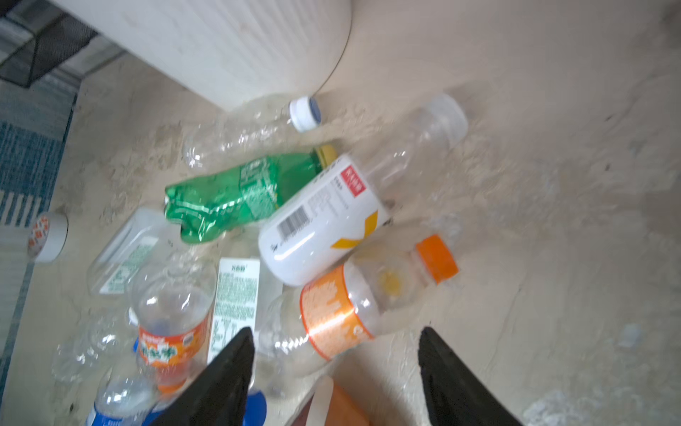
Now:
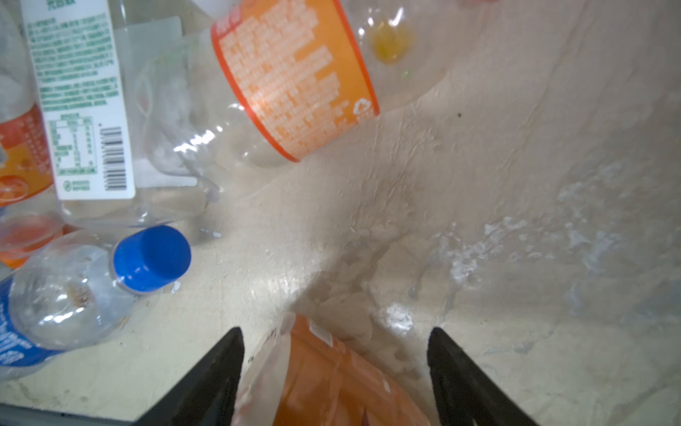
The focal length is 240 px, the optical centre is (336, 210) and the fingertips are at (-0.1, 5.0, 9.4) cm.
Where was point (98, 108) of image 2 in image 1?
[240, 320]
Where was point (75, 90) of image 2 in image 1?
[232, 308]
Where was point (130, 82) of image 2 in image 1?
[260, 313]
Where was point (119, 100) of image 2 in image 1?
[253, 320]
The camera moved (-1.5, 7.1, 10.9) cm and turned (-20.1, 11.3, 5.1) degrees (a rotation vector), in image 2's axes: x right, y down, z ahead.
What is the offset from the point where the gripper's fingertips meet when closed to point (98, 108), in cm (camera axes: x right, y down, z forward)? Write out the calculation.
In image 1: (240, 320)
Lens distortion: small, but non-square pixels can throw off triangulation
Depth by eye: about 11.2 cm
Right of the camera: about -11.2 cm
Down from the camera: about -4.5 cm
From the fingertips = (right, down, depth) - fingertips = (-11.2, -4.5, 11.2) - (-0.1, 5.0, 9.4) = (-11.1, -9.5, 1.8) cm
If I closed now, would that point be between the fingertips? no
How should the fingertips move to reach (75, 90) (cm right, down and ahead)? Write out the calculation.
In image 1: (232, 308)
Lens distortion: small, but non-square pixels can throw off triangulation
Depth by eye: about 11.3 cm
Right of the camera: about -12.4 cm
Down from the camera: about -5.3 cm
From the fingertips = (right, down, depth) - fingertips = (-12.4, -5.3, 11.3) - (-0.1, 5.0, 9.4) = (-12.3, -10.3, 1.9) cm
If I closed now, would that point be between the fingertips? no
